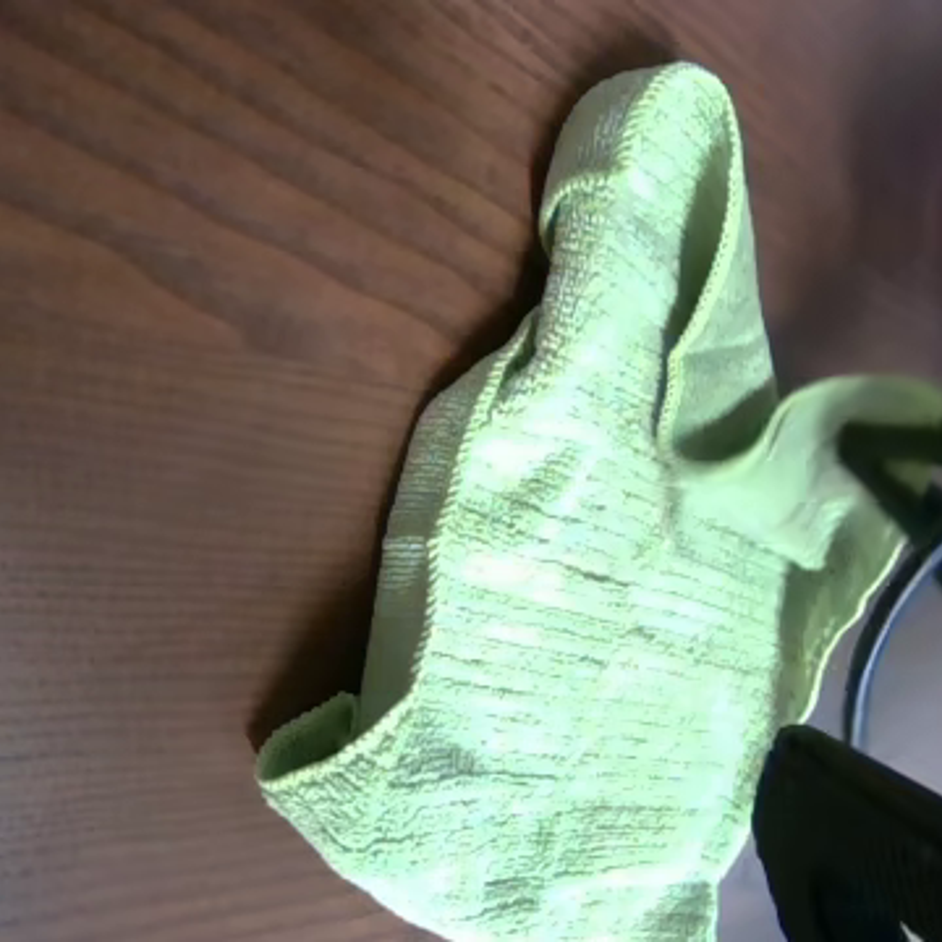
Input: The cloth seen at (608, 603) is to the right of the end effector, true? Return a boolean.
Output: True
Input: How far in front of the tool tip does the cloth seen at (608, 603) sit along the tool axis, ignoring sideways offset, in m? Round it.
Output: About 0.17m.
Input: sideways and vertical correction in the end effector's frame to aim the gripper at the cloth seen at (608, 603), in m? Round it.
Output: Right 0.09m, down 0.09m.
